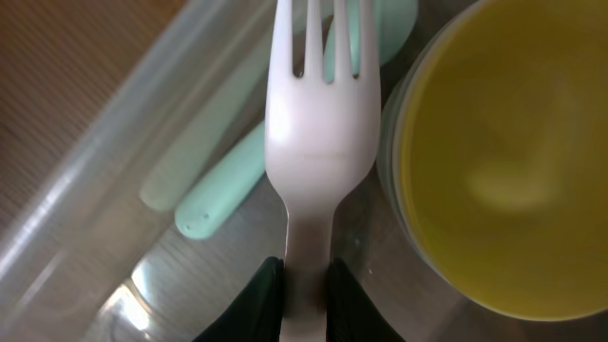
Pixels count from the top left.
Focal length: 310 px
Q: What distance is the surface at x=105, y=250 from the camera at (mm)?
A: Around 152 millimetres
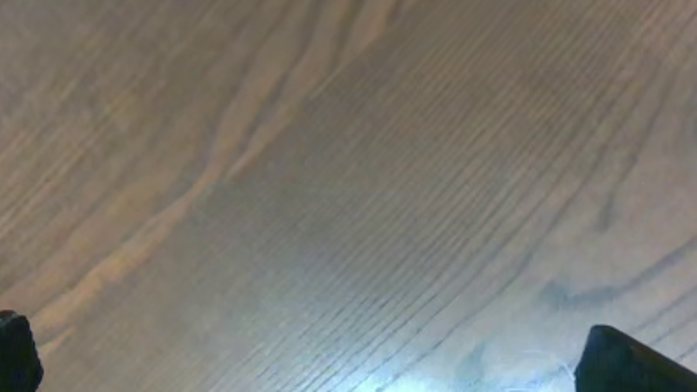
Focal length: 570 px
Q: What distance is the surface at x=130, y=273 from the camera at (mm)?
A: Around 362 millimetres
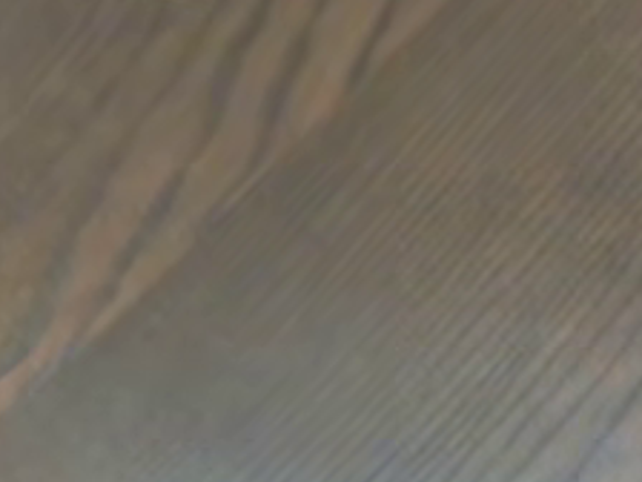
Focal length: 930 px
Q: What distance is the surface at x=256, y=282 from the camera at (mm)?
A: Around 356 millimetres
